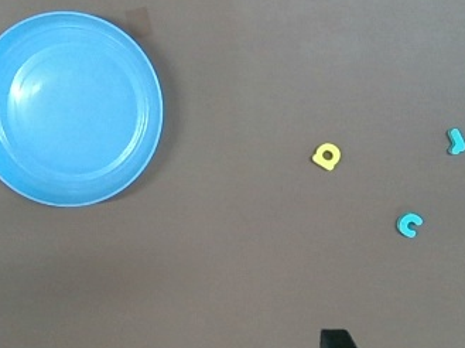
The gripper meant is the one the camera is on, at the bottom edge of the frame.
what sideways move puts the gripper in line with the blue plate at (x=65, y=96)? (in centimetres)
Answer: Left by 12.8 centimetres.
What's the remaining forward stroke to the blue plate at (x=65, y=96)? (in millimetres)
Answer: ~417 millimetres.
